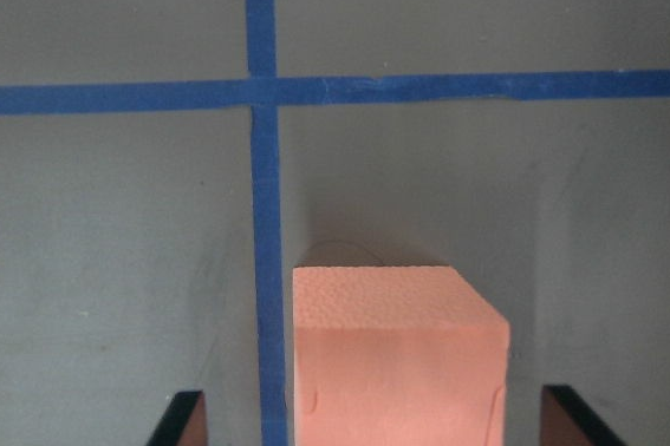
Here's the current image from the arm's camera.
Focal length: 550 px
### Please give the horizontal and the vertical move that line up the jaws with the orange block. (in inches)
0.3 inches to the right and 0.8 inches up

